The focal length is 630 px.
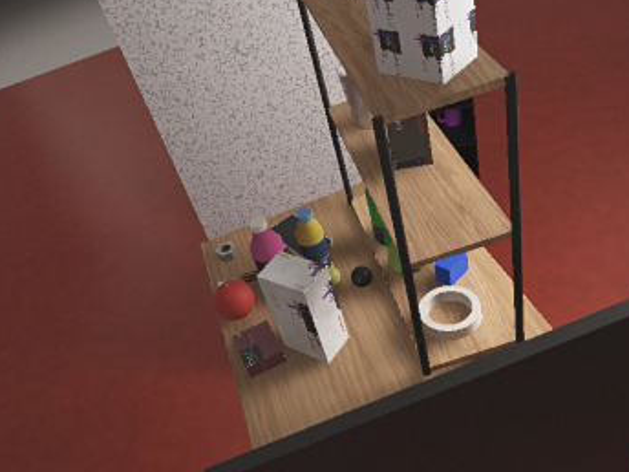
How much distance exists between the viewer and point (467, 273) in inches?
44.18

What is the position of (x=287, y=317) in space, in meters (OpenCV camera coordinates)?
(-0.044, 0.135, 1.030)

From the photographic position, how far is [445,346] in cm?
101.1

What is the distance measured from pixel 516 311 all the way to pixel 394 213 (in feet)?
0.967

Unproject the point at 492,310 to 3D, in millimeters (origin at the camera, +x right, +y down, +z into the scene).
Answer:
(294, 124, 1045)

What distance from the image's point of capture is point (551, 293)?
2.220 meters

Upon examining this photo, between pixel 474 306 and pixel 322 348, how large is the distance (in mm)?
257

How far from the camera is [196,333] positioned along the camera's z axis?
2.486 m

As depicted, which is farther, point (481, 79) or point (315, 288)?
point (315, 288)

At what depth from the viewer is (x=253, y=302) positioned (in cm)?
116.9

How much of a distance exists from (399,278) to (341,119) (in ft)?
1.027

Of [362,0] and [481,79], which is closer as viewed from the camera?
[481,79]

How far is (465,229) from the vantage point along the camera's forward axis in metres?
0.873

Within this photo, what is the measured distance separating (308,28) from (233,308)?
51.3 centimetres

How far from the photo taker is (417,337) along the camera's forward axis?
93.1 cm

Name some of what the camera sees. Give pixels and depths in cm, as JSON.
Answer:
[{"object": "bottle", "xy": [311, 238], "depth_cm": 115.6}, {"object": "box", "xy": [304, 306], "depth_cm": 97.3}]

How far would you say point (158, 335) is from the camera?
8.303 feet
